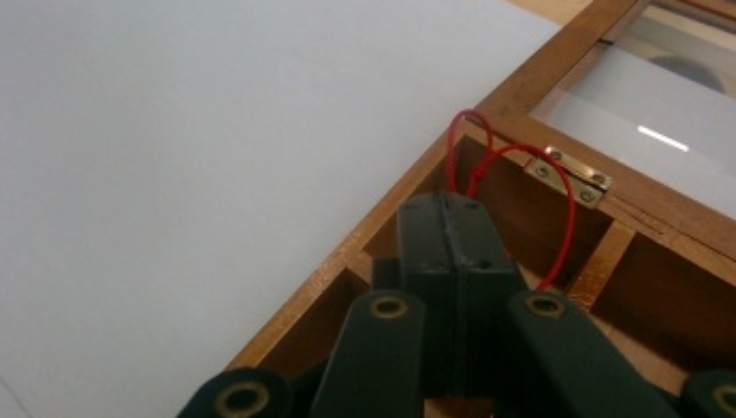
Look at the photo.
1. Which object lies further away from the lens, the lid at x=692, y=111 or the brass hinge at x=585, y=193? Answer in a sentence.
Ranking the lid at x=692, y=111 and the brass hinge at x=585, y=193 by depth, the farther comes out as the lid.
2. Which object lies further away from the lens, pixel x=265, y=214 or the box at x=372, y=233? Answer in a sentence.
Ranking pixel x=265, y=214 and the box at x=372, y=233 by depth, the farther comes out as pixel x=265, y=214.
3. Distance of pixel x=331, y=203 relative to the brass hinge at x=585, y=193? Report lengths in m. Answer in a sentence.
Going straight from the brass hinge at x=585, y=193 to pixel x=331, y=203 covers 0.109 m.
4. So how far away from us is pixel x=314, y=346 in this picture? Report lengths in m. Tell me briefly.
Measured from the camera, pixel x=314, y=346 is 0.146 m away.
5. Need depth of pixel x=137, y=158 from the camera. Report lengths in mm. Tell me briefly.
Looking through the camera, pixel x=137, y=158 is about 233 mm away.
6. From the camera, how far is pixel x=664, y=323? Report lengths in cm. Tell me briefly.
The distance between the lens and pixel x=664, y=323 is 15.2 cm.
